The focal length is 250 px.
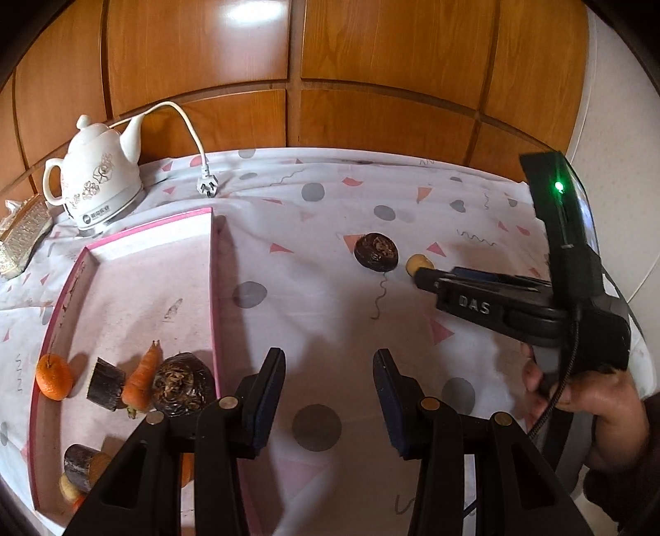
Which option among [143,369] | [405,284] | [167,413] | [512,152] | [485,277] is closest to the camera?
[167,413]

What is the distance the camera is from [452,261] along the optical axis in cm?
27.1

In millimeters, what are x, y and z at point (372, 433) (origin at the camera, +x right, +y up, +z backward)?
(28, -91, -138)

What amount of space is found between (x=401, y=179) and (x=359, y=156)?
0.093 m

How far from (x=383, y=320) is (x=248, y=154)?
355 millimetres

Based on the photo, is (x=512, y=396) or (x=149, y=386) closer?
(x=149, y=386)

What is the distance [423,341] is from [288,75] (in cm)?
44.8

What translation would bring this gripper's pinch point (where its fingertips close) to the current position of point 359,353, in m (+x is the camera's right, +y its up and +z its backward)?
(0.024, -0.013, -0.048)

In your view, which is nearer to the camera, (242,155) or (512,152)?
(242,155)

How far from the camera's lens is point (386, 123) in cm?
39.4

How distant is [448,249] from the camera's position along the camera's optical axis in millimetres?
286

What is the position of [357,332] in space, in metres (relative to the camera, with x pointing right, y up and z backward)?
(0.023, -0.034, -0.191)

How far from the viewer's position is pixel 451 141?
1.378 ft

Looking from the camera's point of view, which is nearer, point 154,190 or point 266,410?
point 266,410

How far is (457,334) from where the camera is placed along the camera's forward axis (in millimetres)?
197

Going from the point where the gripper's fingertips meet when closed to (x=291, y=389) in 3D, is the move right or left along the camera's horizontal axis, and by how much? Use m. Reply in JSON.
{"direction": "left", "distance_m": 0.023}

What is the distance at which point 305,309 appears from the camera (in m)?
0.201

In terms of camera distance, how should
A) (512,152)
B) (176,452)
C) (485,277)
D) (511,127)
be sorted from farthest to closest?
(512,152) → (511,127) → (485,277) → (176,452)

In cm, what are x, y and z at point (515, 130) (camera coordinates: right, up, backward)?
(44.0, 36.9, -38.3)

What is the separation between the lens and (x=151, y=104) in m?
0.289

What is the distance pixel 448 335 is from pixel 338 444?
0.127 metres

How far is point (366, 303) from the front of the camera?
0.699 ft

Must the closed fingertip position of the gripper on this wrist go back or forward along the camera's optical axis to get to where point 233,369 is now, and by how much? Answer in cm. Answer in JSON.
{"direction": "forward", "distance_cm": 2.8}

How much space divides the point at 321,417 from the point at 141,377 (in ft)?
0.403

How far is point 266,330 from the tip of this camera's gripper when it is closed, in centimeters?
6.9

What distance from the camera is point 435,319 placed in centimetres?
20.6

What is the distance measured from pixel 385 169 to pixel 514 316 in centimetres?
38.1
